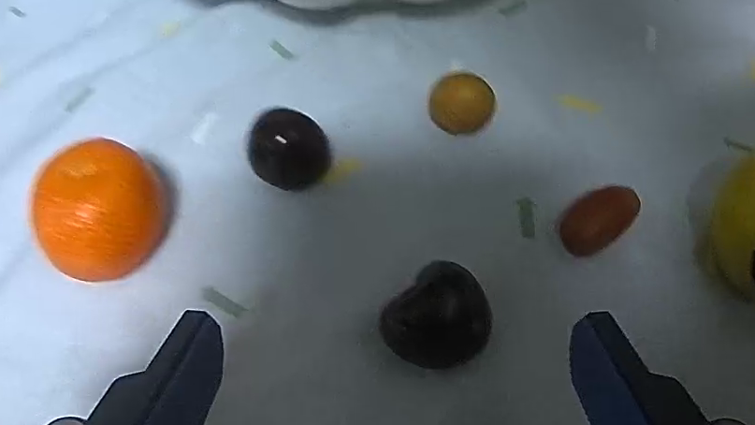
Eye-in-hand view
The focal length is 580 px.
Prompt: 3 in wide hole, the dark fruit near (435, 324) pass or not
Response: Yes

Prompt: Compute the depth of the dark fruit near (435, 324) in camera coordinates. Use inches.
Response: 5.5 in

